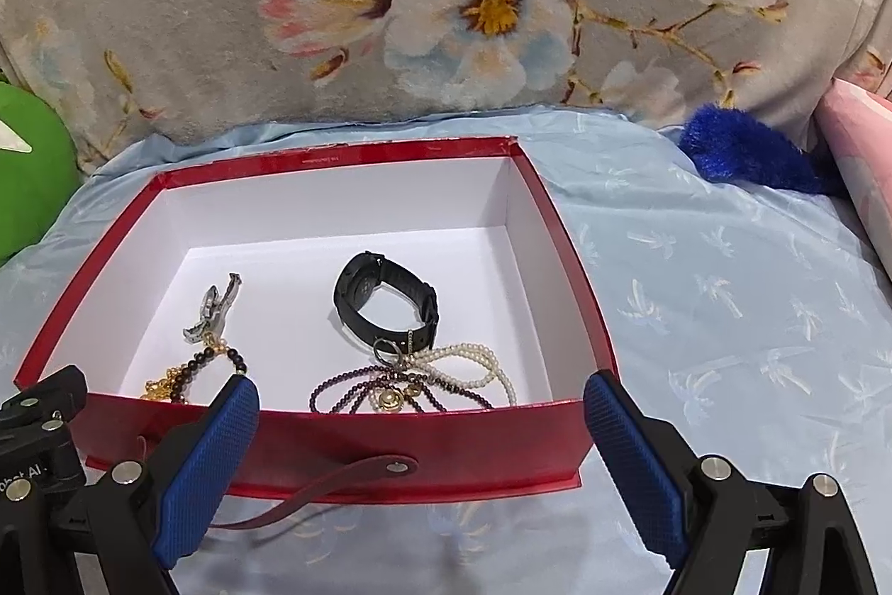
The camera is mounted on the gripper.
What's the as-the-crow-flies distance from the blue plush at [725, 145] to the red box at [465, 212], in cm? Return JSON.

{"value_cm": 32.7}

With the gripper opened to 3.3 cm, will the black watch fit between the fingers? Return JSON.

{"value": false}

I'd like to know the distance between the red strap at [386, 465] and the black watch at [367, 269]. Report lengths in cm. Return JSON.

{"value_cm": 15.7}

